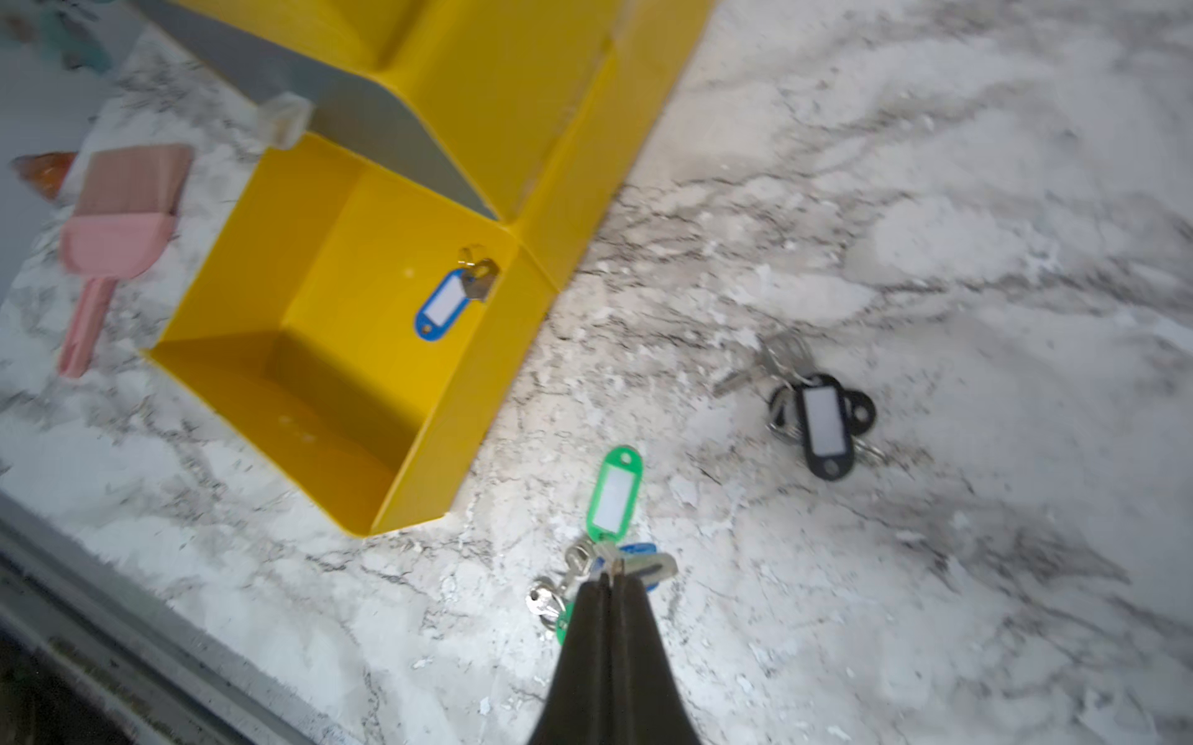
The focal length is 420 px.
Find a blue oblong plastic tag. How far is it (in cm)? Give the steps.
Pixel: (445, 303)
Opposite edges: (420, 337), (463, 282)
Apparent size = √((463 - 420)² + (337 - 282)²) = 70 px
Actual size ≈ 4.3 cm
Distance from the camera = focal length · actual size / apparent size = 420 · 4.3 / 70 = 25.8 cm
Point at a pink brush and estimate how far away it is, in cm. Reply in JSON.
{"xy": [118, 228], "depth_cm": 34.8}
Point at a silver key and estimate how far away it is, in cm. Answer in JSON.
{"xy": [785, 361], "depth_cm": 21.8}
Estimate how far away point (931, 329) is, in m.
0.207
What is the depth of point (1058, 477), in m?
0.184
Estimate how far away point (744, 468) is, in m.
0.212
